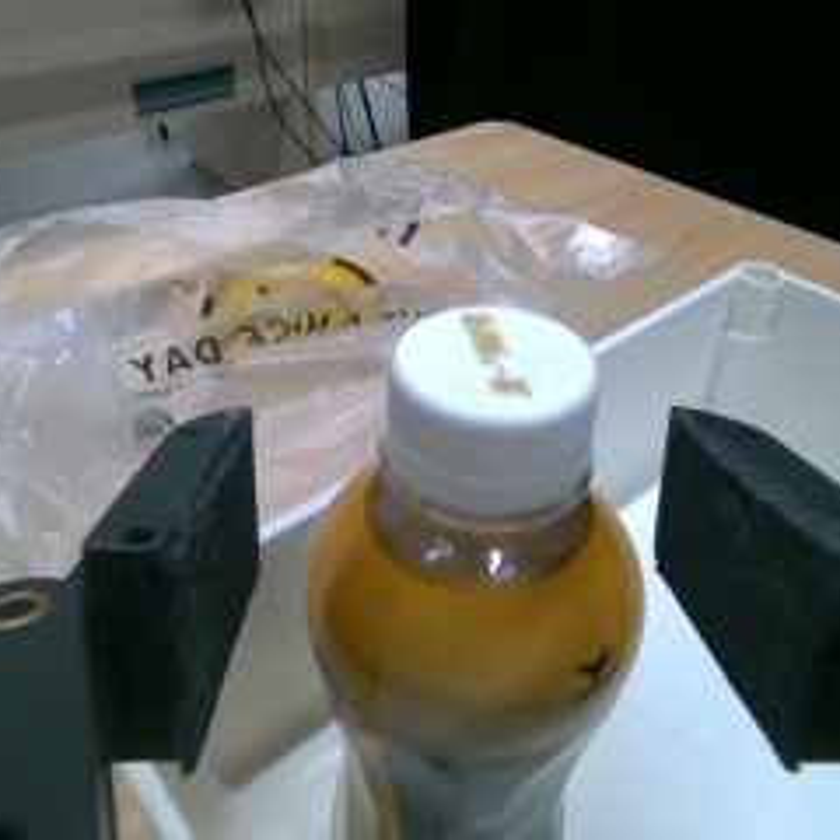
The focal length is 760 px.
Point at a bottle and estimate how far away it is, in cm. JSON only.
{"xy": [474, 593], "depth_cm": 10.9}
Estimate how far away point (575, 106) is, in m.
1.550
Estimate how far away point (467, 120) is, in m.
1.509
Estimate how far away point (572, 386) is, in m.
0.101
